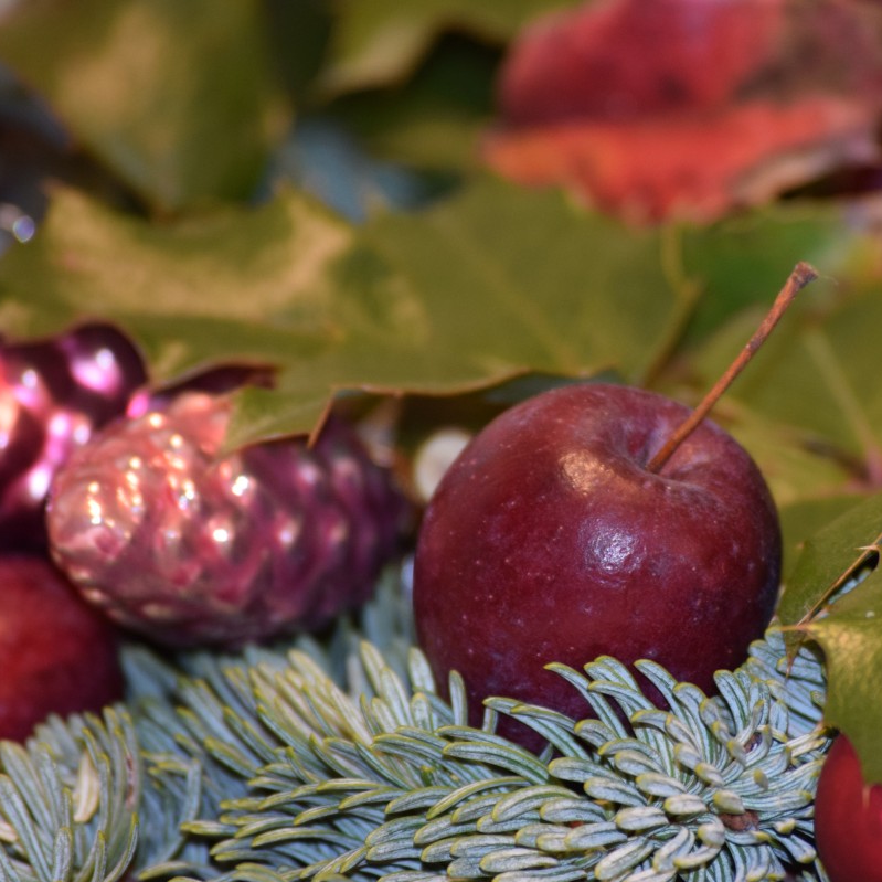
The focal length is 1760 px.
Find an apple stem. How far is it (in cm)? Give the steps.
Pixel: (736, 365)
Edges: (652, 473), (811, 268)
Size in pixels = √((811 − 652)² + (473 − 268)²) = 259 px
Real size ≈ 3.2 cm
Distance from the camera = focal length × real size / size in pixels = 1760 × 3.2 / 259 = 21.7 cm
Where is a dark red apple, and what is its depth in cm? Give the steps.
Pixel: (595, 545)
Edges: (414, 584), (775, 513)
Size in pixels = √((775 − 414)² + (584 − 513)²) = 368 px
Real size ≈ 4.4 cm
Distance from the camera = focal length × real size / size in pixels = 1760 × 4.4 / 368 = 21.0 cm
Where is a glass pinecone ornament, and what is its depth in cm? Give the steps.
Pixel: (220, 527)
Edges: (48, 519), (397, 532)
Size in pixels = √((397 − 48)² + (532 − 519)²) = 349 px
Real size ≈ 4.7 cm
Distance from the camera = focal length × real size / size in pixels = 1760 × 4.7 / 349 = 23.7 cm
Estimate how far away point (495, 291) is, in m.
0.296
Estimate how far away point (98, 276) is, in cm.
27.6
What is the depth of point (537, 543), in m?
0.209
